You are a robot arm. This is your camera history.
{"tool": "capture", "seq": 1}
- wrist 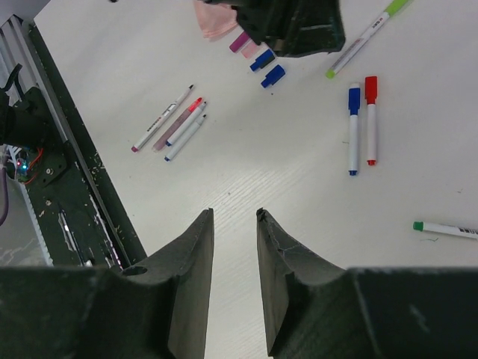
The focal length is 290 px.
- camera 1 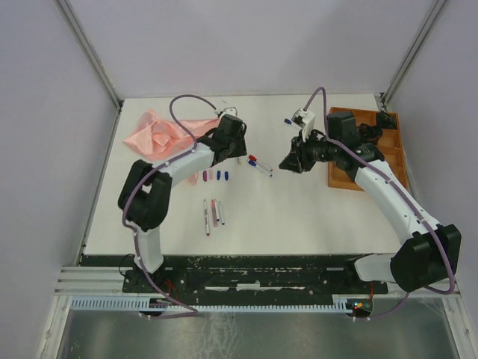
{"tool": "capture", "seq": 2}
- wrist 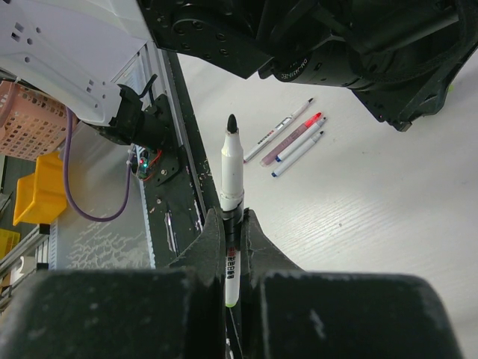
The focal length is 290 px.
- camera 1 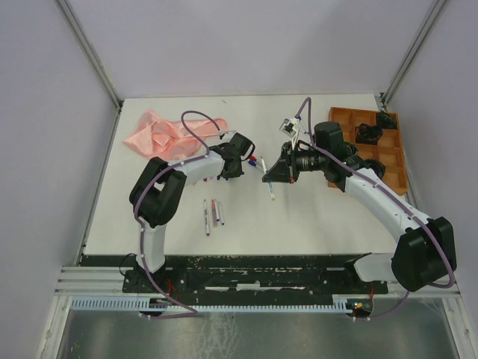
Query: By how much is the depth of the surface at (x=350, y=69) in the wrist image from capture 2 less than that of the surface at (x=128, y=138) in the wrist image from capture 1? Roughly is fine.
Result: 273 millimeters
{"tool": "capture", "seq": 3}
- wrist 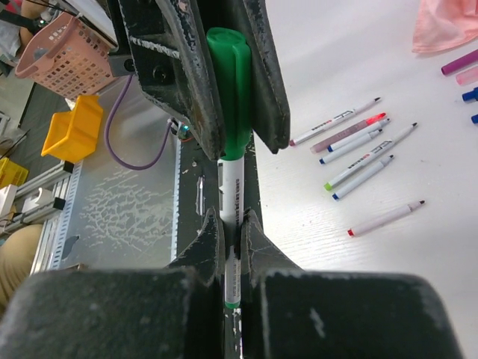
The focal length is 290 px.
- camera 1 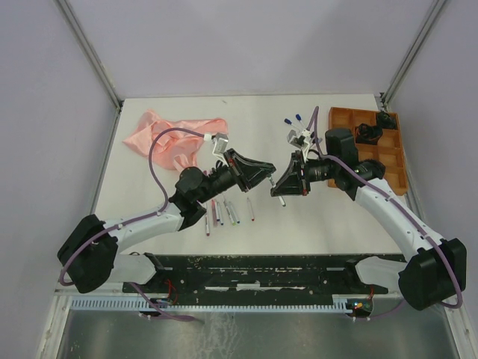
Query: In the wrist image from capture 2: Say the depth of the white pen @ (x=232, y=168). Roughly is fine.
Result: 112 millimeters
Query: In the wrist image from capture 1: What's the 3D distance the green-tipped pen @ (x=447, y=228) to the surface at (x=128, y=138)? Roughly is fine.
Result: 436 millimeters
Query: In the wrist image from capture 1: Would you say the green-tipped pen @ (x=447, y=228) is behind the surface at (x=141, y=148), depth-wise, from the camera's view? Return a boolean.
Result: false
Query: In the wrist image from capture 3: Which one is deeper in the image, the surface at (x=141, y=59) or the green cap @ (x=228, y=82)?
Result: the surface at (x=141, y=59)
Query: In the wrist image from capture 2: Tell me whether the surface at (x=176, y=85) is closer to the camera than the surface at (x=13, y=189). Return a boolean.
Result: true
